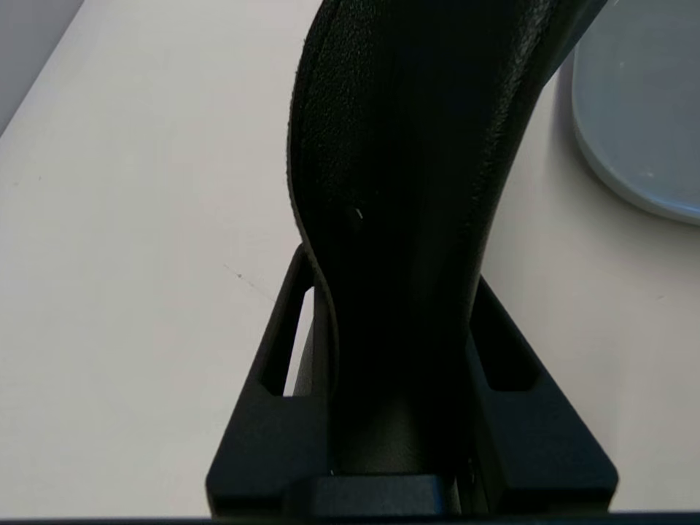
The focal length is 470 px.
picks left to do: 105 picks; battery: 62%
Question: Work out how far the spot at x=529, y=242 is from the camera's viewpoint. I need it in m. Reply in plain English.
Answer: 0.180 meters.

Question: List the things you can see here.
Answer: A black gripper, a dark leathery object, a rounded blue-grey item and a pale flat surface.

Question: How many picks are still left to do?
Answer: 105 picks

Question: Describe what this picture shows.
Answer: A black gripper is around a dark, leathery-looking curved object above a whitish surface, with part of a rounded blue-grey item at the upper right.

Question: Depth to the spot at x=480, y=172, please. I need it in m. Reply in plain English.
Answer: About 0.070 meters.

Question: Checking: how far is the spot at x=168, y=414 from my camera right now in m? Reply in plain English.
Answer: Around 0.168 meters.

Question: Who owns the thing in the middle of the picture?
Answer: The photo can't tell me who owns it.

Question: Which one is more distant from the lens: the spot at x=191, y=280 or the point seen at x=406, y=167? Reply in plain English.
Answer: The spot at x=191, y=280 sits farther back.

